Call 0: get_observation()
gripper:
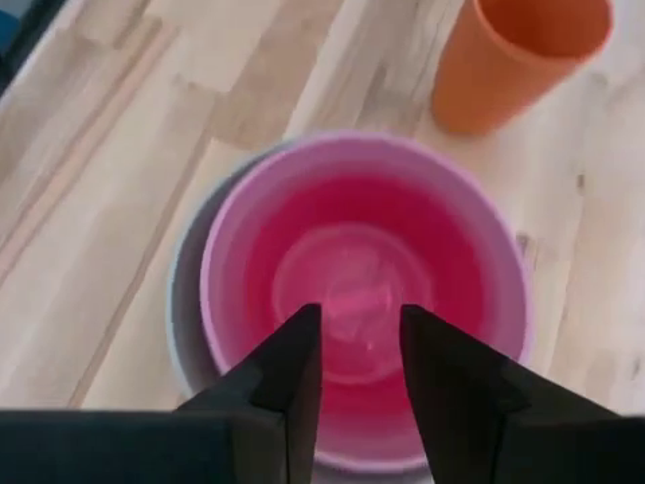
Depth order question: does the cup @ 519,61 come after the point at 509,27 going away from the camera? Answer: no
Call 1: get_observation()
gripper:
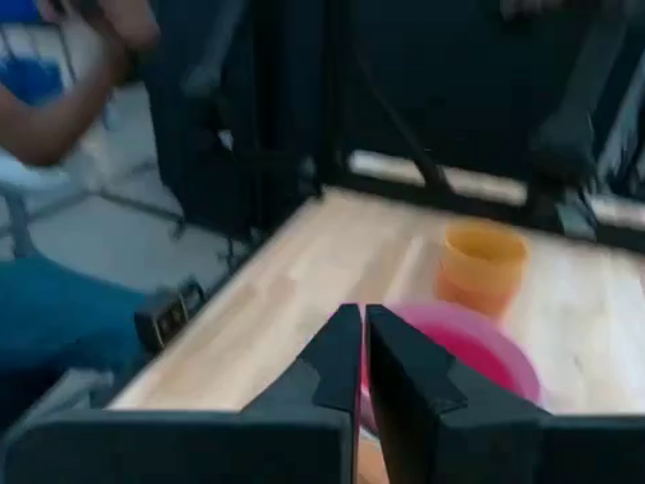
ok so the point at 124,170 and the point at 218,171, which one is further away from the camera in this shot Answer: the point at 124,170
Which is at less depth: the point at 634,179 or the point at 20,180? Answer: the point at 20,180
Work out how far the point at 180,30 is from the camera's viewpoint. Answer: about 1730 mm
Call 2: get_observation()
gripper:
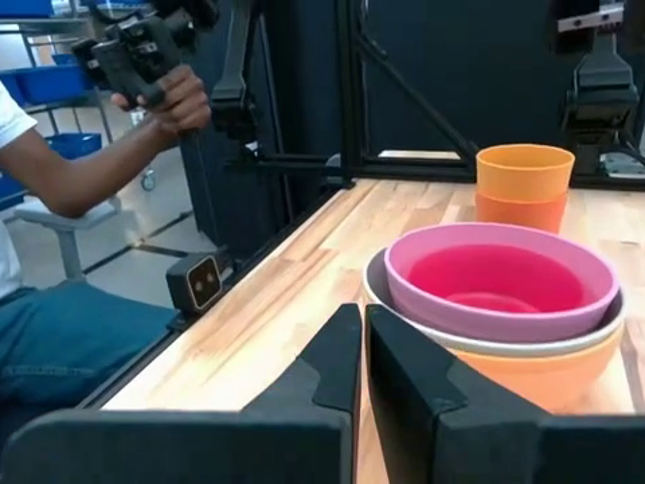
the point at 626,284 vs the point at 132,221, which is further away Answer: the point at 132,221
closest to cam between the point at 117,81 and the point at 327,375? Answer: the point at 327,375
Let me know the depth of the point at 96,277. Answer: about 2324 mm
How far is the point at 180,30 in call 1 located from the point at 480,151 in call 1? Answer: about 1255 mm
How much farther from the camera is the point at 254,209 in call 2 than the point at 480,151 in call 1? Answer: 781 mm
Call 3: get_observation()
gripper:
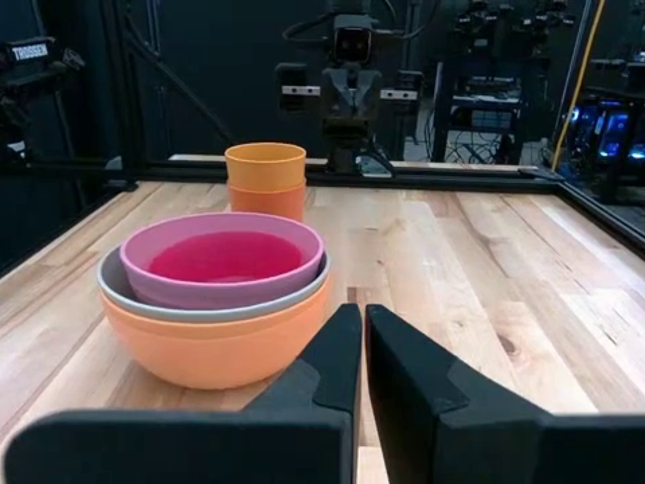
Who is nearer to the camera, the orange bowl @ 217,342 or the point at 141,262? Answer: the orange bowl @ 217,342
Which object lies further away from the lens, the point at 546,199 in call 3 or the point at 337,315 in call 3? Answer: the point at 546,199 in call 3
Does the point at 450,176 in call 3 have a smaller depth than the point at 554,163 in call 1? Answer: no
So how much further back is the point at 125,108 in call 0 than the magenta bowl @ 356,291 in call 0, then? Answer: about 45 mm
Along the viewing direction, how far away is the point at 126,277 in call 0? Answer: about 270 mm
